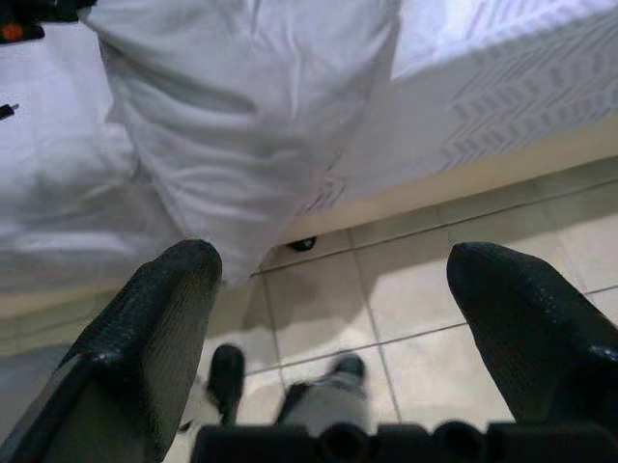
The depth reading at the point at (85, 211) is 0.400 meters.
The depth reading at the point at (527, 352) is 0.071 meters.
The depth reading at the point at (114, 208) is 0.408 meters.
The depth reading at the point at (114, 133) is 0.362 meters.
